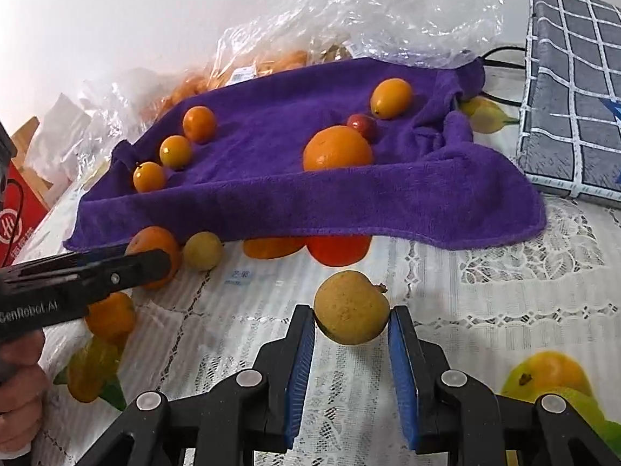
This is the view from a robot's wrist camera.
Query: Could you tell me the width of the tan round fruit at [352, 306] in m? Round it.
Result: Maybe 0.03 meters.
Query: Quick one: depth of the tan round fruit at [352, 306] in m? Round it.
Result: I'd estimate 0.11 meters.
